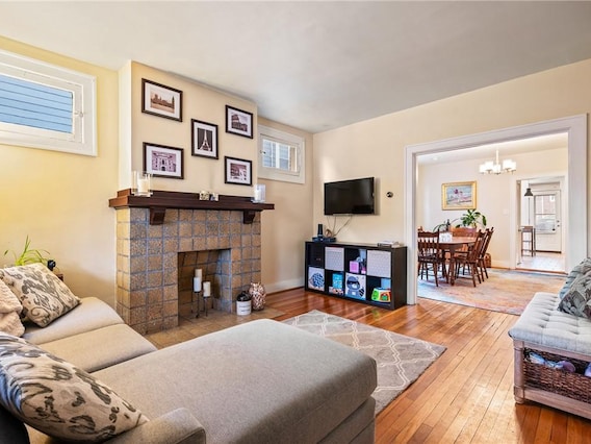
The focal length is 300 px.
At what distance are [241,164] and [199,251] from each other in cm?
120

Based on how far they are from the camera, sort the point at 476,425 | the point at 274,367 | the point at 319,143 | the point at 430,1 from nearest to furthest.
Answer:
the point at 274,367, the point at 476,425, the point at 430,1, the point at 319,143

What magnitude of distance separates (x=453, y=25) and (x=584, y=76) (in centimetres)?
160

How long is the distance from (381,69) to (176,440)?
10.8 ft

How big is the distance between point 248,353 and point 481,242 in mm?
5308

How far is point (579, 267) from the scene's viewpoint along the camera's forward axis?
2224mm

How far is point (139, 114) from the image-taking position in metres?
2.88

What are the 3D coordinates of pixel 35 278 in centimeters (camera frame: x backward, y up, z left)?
(-193, -38, 172)

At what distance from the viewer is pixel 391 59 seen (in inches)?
111

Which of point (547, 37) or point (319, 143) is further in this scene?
point (319, 143)

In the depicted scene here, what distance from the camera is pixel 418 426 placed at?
5.42ft

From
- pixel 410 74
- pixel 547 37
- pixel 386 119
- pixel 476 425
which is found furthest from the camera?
pixel 386 119

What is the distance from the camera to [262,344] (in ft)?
4.94

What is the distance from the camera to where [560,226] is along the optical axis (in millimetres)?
9559

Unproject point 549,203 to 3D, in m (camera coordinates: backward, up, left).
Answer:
(-10.21, 0.62, -8.68)

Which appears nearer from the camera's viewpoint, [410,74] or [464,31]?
[464,31]

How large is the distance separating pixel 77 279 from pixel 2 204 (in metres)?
0.86

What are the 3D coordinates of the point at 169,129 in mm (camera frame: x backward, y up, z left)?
(-3078, 966, 1330)

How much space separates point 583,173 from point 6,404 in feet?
13.2

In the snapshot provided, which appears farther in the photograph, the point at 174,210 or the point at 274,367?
the point at 174,210

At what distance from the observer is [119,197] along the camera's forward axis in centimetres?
282

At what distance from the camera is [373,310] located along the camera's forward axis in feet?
12.4

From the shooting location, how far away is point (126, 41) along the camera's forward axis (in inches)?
98.3
